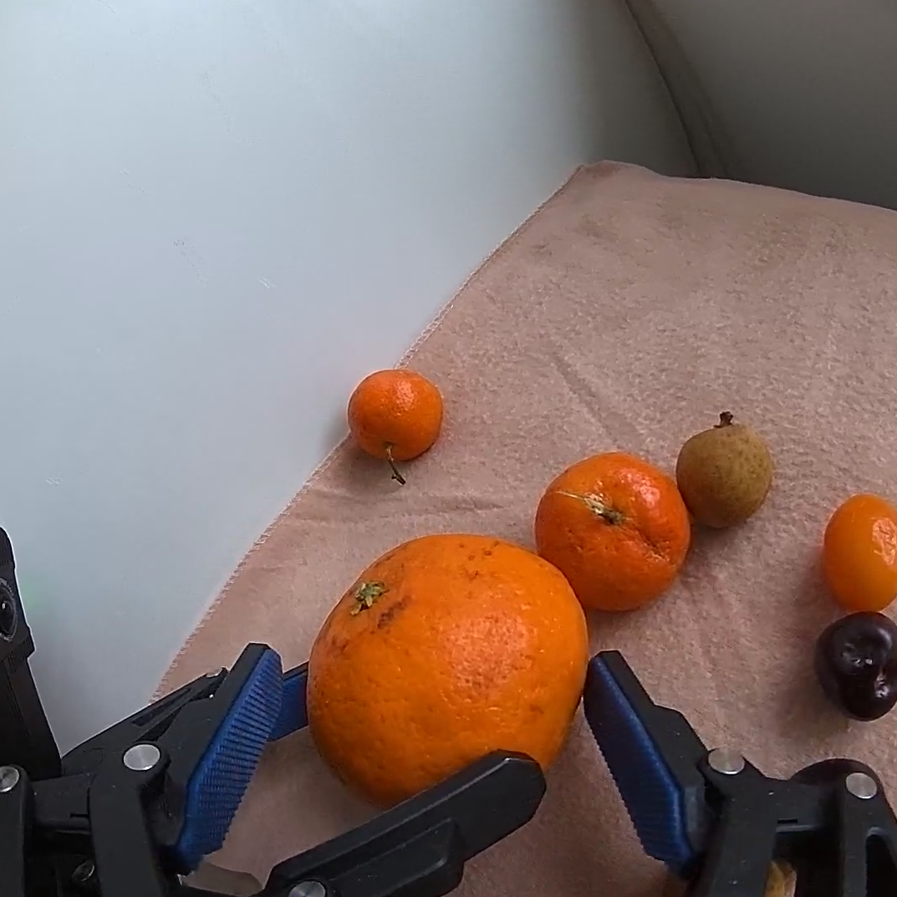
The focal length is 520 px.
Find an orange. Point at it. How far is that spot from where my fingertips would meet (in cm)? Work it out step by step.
Where the fingertips would meet: pixel (431, 664), depth ≈ 12.9 cm
Orange: pixel (453, 652), depth ≈ 9.8 cm
Ahead = object depth − fingertip depth = 9.8 − 12.9 = -3.1 cm
Right of the fingertips ≈ 0.4 cm
Down from the fingertips ≈ -1.1 cm
Straight-line distance = √(ahead² + right² + down²) = √((-3.1)² + 0.4² + (-1.1)²) = 3.3 cm
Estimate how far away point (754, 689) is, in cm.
10.3
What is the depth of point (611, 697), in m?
0.10
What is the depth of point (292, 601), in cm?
20.5
